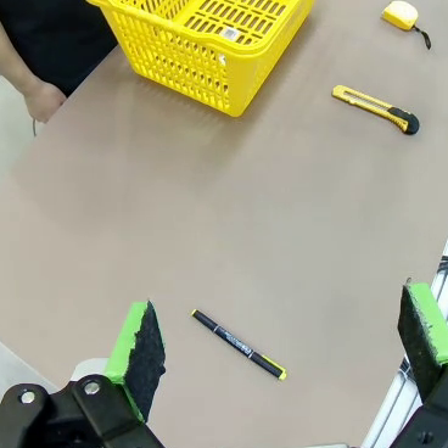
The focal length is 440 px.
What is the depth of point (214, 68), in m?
0.52
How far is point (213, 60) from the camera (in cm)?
50.9
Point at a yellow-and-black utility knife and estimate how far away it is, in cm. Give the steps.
Pixel: (401, 117)
Edge pixels: (337, 86), (418, 128)
Size in the image = sqrt((418 - 337)^2 + (128 - 86)^2) = 91 px
Physical size ≈ 14.2 cm
Depth = focal length * physical size / size in the image = 440 * 14.2 / 91 = 68.7 cm
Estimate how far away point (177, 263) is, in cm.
53.6
